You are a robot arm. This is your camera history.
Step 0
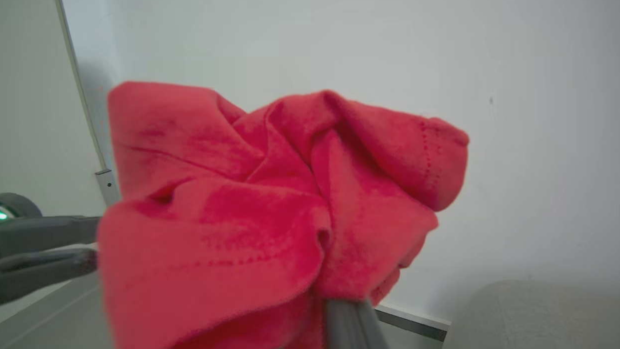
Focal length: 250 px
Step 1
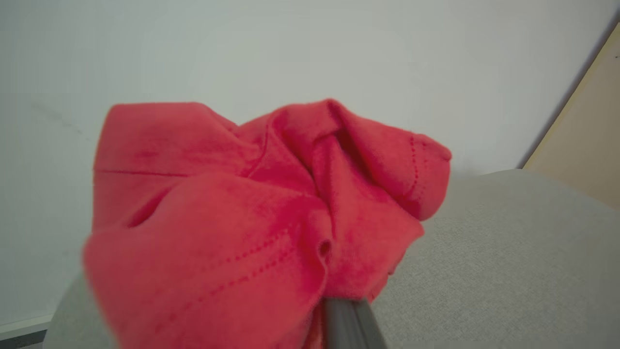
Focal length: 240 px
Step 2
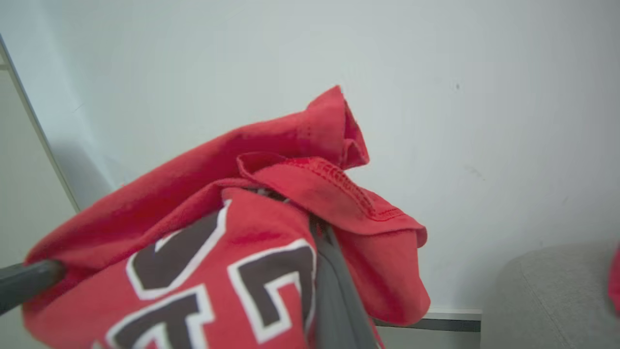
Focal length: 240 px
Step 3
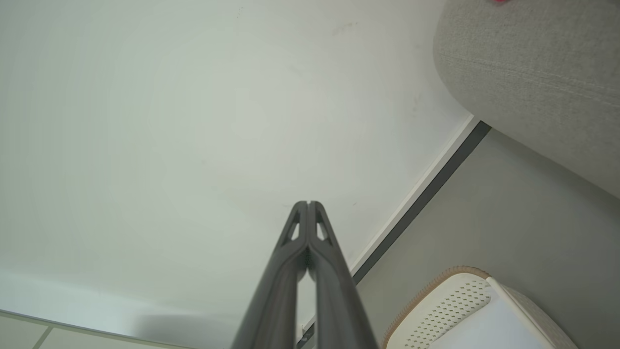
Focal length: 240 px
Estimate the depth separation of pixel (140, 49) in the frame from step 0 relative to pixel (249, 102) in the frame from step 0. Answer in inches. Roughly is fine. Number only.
4
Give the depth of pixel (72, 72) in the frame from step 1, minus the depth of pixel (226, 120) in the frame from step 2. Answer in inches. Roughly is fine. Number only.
-14
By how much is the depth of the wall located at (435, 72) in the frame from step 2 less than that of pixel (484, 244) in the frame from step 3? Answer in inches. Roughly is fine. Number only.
4
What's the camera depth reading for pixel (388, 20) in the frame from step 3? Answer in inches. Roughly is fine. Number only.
19
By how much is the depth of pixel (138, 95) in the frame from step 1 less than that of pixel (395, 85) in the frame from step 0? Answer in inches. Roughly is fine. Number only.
8
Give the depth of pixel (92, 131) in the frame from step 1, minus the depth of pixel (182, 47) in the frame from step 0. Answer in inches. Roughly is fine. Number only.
-16
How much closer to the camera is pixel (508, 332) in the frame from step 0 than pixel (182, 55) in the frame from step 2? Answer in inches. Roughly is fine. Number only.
9
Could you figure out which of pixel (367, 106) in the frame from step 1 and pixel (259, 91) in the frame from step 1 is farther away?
pixel (367, 106) in the frame from step 1
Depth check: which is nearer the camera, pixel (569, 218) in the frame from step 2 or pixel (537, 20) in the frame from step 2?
pixel (537, 20) in the frame from step 2
